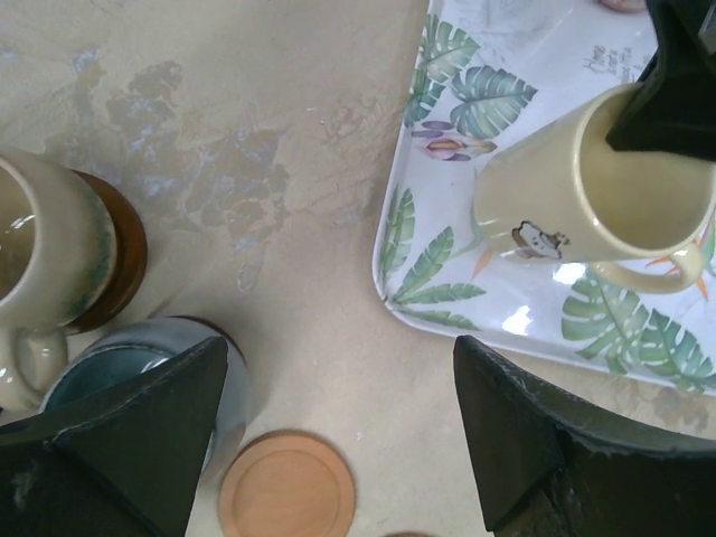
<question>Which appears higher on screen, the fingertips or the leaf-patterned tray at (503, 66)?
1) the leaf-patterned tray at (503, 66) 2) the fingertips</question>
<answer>1)</answer>
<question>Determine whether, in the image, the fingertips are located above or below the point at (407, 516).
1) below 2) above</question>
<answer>2)</answer>
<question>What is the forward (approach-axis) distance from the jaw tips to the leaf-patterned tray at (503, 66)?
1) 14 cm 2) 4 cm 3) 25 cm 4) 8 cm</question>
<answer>3)</answer>
